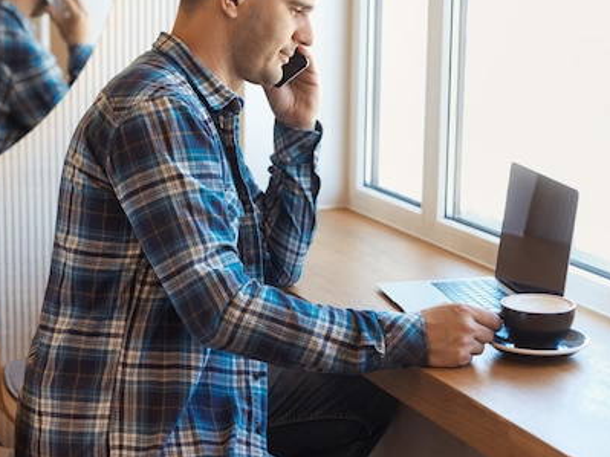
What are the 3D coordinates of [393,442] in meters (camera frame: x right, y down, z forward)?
(0.18, 0.42, 2.46)

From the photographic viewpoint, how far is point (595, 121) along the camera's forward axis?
215 cm

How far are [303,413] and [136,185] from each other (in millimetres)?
743

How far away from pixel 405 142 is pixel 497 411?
1318mm

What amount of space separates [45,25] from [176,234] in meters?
1.24

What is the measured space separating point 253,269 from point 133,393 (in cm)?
34

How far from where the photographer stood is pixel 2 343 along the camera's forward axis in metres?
2.80

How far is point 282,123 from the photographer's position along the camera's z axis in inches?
87.9

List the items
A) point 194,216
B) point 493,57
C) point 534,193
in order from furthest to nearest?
point 493,57
point 534,193
point 194,216

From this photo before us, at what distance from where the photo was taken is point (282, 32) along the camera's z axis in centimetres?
188

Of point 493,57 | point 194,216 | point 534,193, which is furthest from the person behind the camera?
point 493,57

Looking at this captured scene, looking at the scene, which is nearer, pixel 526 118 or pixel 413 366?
pixel 413 366

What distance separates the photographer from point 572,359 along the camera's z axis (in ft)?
5.95

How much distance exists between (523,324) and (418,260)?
28.0 inches

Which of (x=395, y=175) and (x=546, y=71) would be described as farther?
(x=395, y=175)

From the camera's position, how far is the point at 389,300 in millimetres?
2136

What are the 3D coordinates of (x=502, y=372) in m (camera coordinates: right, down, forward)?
(0.27, 0.20, 1.73)

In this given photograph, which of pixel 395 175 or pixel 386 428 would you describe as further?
pixel 395 175

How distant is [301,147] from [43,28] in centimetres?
80

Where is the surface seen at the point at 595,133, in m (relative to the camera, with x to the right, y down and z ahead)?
(0.50, -0.16, 2.15)

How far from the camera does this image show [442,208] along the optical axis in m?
2.62

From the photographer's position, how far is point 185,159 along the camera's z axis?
164cm

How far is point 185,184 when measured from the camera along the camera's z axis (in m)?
1.62
